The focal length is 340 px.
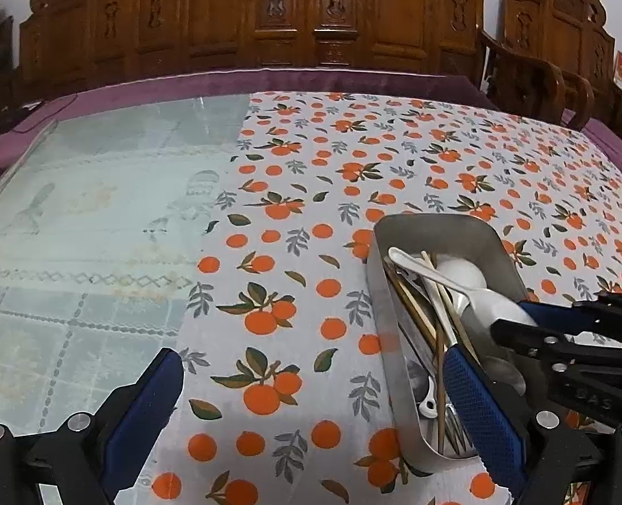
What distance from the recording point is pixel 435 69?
1140mm

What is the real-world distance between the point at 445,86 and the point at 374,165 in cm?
87.4

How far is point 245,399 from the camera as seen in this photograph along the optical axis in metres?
0.233

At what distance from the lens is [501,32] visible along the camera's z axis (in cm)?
104.8

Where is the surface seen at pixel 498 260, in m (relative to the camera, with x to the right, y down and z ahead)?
(0.173, 0.007, 0.282)

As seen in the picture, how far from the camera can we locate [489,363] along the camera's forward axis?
247mm

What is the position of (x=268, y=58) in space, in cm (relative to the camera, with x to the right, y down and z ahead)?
(-16.2, -73.6, 113.6)

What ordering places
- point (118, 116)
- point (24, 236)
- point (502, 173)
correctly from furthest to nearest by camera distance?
point (118, 116) → point (502, 173) → point (24, 236)

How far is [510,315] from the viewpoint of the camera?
0.654ft

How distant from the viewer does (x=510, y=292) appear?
0.261 meters

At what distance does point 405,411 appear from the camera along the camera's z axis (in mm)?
199

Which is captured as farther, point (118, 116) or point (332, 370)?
point (118, 116)

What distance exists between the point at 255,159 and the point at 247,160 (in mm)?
10

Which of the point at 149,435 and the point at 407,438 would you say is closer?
the point at 149,435

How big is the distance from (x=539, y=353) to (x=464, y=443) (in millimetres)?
101

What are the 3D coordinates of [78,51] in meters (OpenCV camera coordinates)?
(-1.031, -0.894, 1.052)

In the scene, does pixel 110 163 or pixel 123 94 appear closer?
pixel 110 163

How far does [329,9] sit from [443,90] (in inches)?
20.49

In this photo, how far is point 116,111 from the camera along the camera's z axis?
627mm

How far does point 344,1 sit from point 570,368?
1.336 meters

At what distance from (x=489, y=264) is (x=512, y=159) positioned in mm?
319

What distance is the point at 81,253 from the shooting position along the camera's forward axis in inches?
13.24

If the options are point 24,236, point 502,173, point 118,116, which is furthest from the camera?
point 118,116
